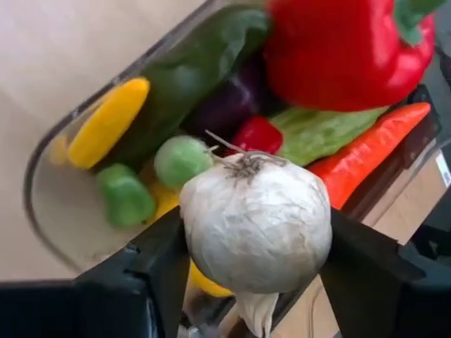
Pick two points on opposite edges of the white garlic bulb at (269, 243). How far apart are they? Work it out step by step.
True span ≈ 4.6 cm
Edge pixels: (188, 181), (314, 277)
Span in the image = √((314 − 188)² + (277 − 181)²) = 158 px
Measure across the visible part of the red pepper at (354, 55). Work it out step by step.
True span ≈ 7.8 cm
Edge pixels: (264, 55), (432, 55)
Span in the image = 432 − 264 = 168 px
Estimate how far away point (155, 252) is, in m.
0.07
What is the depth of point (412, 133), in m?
0.29
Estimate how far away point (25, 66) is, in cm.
17.9
